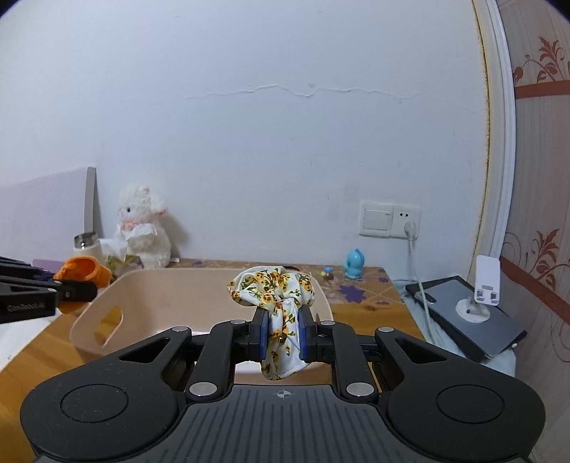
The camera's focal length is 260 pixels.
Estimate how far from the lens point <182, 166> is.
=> It's 0.633 metres away.
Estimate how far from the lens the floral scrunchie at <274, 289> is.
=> It's 0.144 metres away.
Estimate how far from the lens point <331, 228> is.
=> It's 0.670 metres away.
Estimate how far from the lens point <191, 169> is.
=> It's 0.634 metres away.
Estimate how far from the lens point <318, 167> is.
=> It's 0.619 metres away.
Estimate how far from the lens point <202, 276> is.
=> It's 0.384 metres away.
